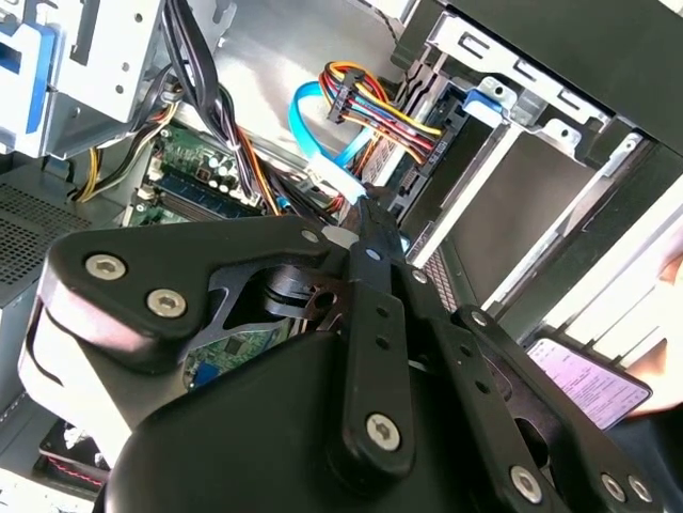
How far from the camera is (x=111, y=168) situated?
1.165ft

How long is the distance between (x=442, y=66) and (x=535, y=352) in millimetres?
331

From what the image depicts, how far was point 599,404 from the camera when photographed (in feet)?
1.53

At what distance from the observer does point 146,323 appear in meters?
0.07

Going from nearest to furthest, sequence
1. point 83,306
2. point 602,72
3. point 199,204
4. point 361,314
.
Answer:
1. point 83,306
2. point 361,314
3. point 602,72
4. point 199,204

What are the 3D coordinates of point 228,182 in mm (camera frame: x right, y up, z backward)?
(-92, 60, -351)

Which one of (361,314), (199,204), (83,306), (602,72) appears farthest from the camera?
(199,204)

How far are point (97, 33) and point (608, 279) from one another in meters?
0.44

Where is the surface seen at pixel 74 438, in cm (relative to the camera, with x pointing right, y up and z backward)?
(-21.7, -15.1, -34.1)

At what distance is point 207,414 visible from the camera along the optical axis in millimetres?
62

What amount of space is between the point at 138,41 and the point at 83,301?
14.5 cm

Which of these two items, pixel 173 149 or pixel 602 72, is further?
pixel 173 149

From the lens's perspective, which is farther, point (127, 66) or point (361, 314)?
point (127, 66)

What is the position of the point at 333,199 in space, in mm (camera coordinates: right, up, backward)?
(-5, 40, -308)

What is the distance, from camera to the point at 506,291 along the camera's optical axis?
213 millimetres

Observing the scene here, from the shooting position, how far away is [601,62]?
0.514 feet

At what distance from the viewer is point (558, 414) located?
9.5 cm

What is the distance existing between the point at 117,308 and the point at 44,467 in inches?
13.72

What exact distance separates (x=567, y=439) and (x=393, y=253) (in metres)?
0.07

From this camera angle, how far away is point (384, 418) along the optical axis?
2.61 inches

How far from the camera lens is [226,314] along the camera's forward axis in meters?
0.10

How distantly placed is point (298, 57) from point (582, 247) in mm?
242

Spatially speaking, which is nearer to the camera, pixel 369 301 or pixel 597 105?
pixel 369 301
